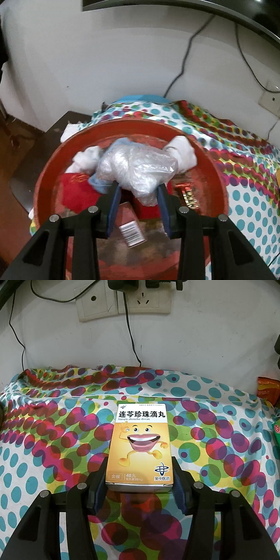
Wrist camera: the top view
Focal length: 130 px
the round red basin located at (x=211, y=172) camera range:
8.5 inches.
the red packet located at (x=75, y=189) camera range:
6.3 inches.
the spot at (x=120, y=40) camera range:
12.3 inches.
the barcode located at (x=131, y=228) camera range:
5.6 inches.
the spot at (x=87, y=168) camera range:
8.1 inches.
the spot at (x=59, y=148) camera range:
8.8 inches.
